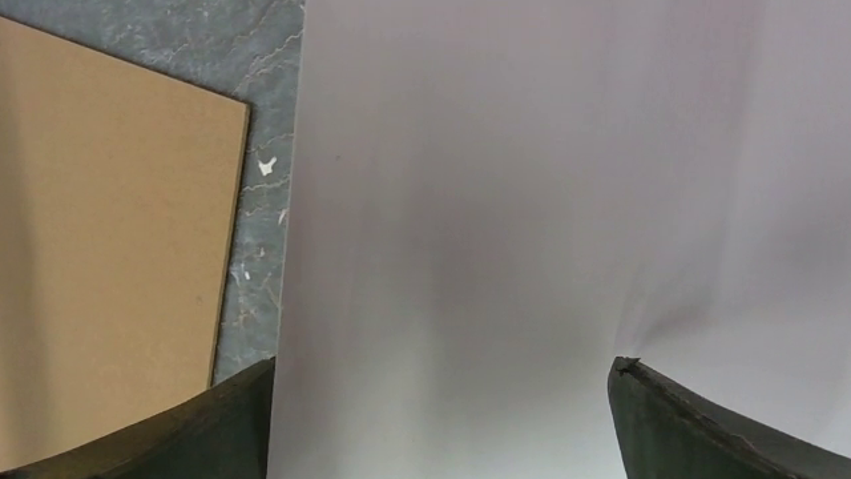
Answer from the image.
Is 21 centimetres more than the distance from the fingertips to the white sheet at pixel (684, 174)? Yes.
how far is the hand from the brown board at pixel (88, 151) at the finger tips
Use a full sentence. The distance separating the brown board at pixel (88, 151) from the fingertips is 27.7 centimetres.
